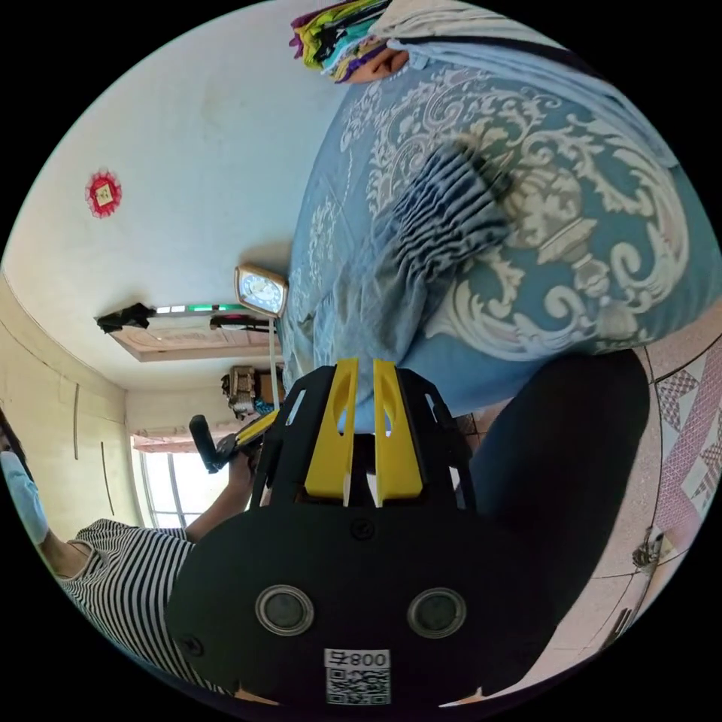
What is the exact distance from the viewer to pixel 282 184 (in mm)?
727

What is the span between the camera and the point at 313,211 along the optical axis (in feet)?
2.18

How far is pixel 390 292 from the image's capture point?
7.50 inches

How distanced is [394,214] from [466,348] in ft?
0.51

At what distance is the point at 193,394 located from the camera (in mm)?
2882

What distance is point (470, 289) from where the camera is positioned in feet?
0.50

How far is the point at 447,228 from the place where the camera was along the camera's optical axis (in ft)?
0.45

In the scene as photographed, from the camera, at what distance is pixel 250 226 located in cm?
89.7

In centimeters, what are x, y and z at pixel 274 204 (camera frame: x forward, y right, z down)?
(82.2, -45.9, -81.7)

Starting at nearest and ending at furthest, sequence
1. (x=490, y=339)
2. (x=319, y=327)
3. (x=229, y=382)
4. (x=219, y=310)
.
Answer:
(x=490, y=339), (x=319, y=327), (x=219, y=310), (x=229, y=382)

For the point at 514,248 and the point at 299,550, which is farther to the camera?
the point at 514,248

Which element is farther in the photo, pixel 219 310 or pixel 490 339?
pixel 219 310

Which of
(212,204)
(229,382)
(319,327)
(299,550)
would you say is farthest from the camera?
(229,382)

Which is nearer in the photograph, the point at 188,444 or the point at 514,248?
the point at 514,248

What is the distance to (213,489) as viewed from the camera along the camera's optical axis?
2.86 metres

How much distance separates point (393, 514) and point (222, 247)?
57.28 inches

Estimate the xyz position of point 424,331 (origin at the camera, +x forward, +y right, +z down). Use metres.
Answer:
(0.205, 0.060, -0.036)

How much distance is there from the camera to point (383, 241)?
8.43 inches

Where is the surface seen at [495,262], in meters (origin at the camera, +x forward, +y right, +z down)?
(0.130, 0.099, -0.078)

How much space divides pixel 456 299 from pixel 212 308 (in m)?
1.90

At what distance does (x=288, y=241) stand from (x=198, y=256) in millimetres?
583

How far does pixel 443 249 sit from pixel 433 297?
4.7 centimetres

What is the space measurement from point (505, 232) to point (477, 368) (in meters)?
0.11
